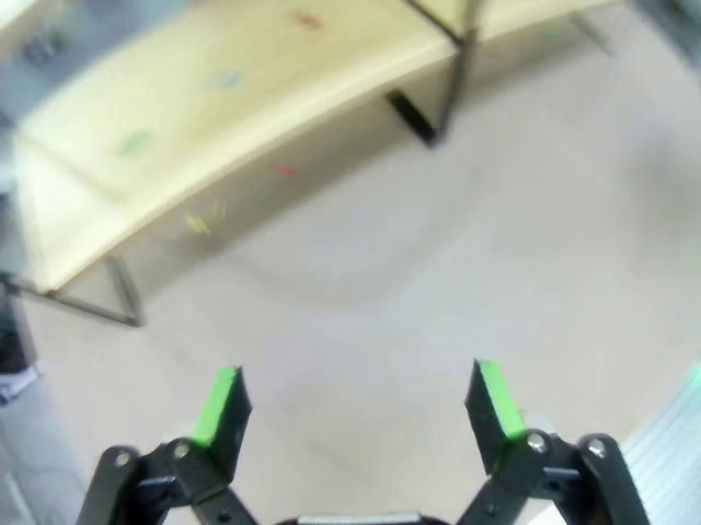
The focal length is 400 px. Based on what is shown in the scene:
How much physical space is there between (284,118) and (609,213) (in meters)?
0.411

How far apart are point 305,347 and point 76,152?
0.961 feet

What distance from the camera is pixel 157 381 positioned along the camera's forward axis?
0.395 metres

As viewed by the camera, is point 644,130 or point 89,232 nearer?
point 89,232

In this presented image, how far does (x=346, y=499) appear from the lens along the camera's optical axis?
365mm

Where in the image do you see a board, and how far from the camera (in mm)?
(218, 98), 285 mm

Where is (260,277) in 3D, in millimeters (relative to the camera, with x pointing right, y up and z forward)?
(-98, -9, 420)

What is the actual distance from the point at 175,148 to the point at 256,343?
21.7 centimetres

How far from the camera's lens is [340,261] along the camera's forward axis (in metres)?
0.422

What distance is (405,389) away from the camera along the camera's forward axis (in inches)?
15.40

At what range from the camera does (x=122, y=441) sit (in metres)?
0.378

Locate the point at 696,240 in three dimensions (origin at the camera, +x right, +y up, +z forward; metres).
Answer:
(0.501, 0.042, 0.421)

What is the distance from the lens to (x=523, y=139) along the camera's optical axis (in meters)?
0.454

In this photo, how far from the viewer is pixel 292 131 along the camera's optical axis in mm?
279

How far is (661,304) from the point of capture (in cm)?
40.2

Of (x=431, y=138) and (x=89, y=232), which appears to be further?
(x=431, y=138)

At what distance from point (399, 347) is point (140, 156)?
301 millimetres
